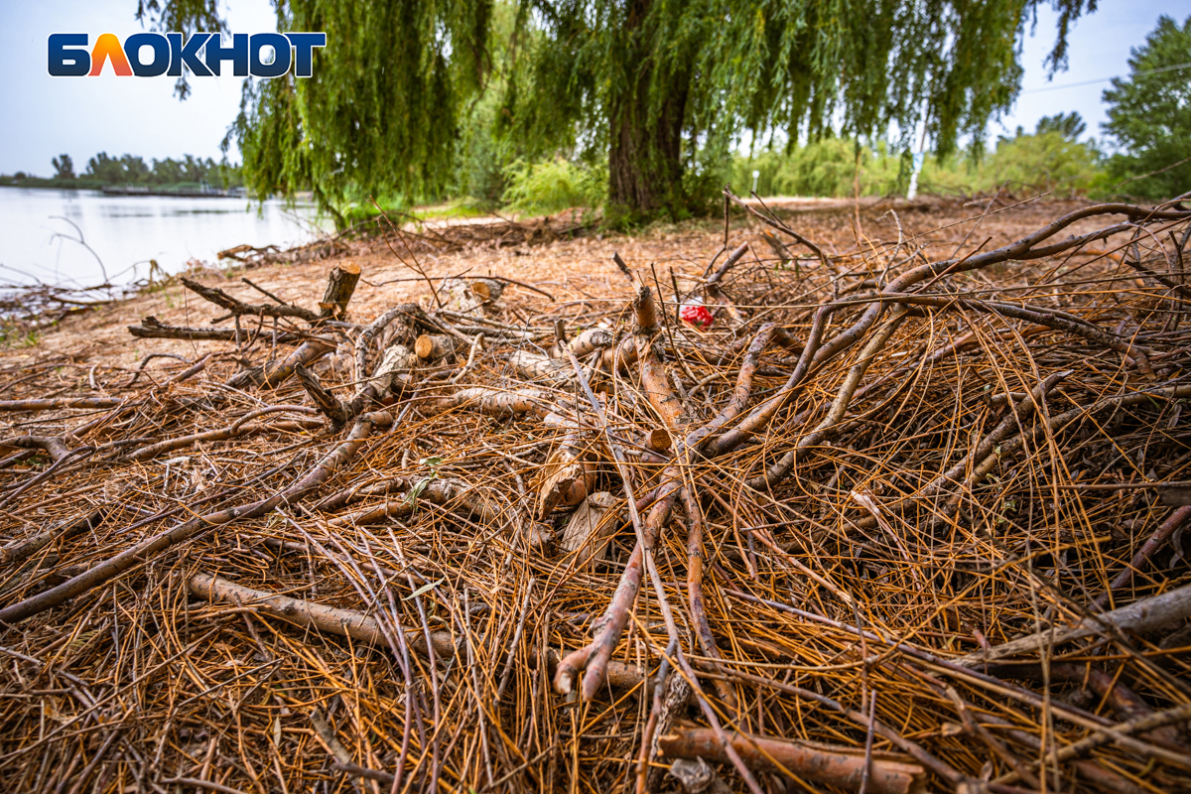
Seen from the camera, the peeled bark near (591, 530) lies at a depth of 113.9 centimeters.
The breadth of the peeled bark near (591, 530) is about 7.9 centimeters.
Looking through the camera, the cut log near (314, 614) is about 105.3 centimeters away.
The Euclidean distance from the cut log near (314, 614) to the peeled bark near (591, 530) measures 47.8 centimeters.
